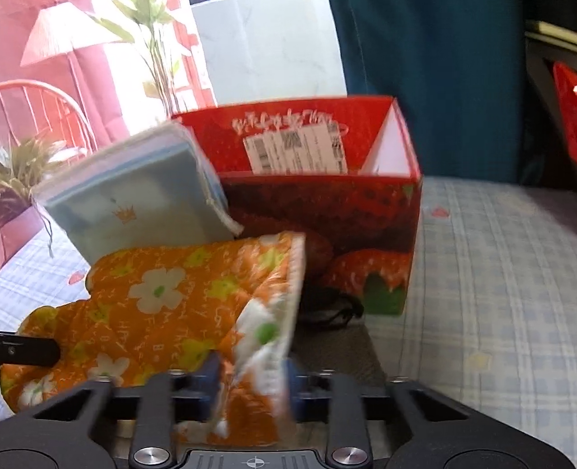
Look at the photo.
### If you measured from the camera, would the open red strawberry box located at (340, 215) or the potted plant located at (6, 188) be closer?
open red strawberry box

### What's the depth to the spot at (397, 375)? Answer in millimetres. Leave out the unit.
226

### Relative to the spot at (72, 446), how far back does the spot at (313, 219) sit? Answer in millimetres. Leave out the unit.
186

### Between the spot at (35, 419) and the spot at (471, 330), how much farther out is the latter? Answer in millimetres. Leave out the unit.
195

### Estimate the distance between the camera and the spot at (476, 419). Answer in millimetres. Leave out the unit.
61

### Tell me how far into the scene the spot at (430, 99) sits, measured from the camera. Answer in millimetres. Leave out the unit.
438

